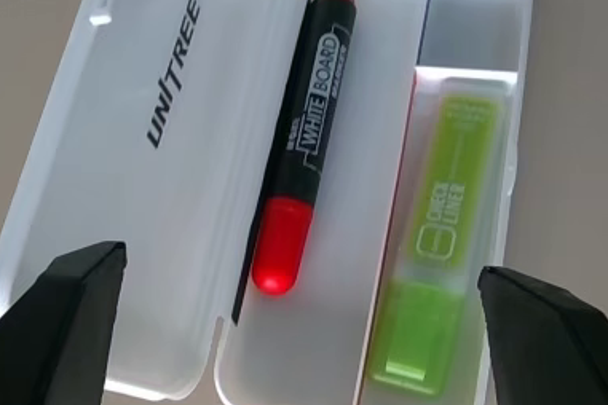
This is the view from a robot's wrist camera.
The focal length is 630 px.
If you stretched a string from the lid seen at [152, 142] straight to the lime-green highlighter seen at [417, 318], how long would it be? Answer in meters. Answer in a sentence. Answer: The distance separating the lid seen at [152, 142] and the lime-green highlighter seen at [417, 318] is roughly 0.102 meters.
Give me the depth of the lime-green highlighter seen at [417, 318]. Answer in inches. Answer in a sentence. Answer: From where the picture was taken, the lime-green highlighter seen at [417, 318] is about 8.1 inches away.
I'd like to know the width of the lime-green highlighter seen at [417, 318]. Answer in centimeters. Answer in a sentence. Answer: A gripper closing on the lime-green highlighter seen at [417, 318] needs an opening of about 2.3 centimeters.
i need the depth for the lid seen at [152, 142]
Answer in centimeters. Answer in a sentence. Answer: Relative to the camera, the lid seen at [152, 142] sits at a depth of 19.7 centimeters.
